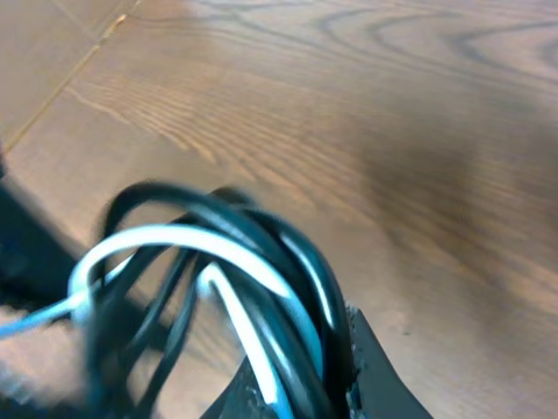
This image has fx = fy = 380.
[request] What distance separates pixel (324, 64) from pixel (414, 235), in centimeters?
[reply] Estimated: 26.8 centimeters.
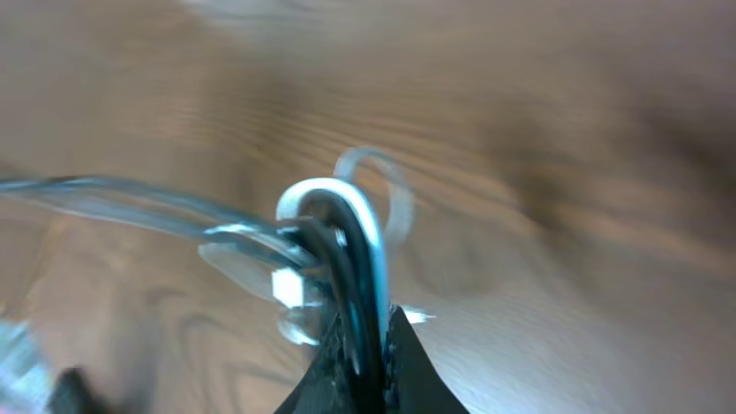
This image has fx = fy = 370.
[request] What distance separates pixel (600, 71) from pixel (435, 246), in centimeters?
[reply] Estimated: 16.7 centimeters.
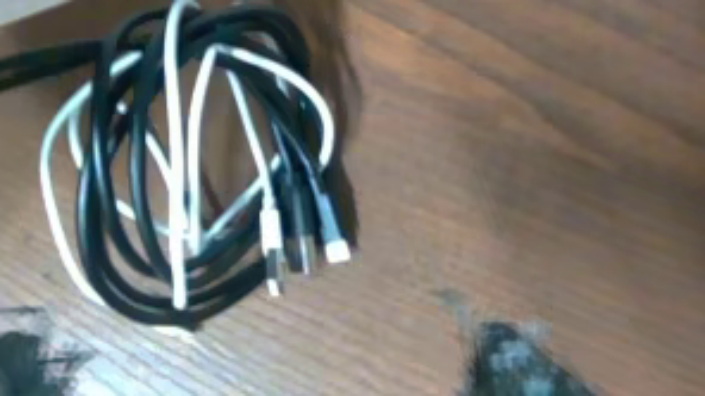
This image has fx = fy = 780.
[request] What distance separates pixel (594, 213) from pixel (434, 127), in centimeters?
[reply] Estimated: 6.2 centimeters.
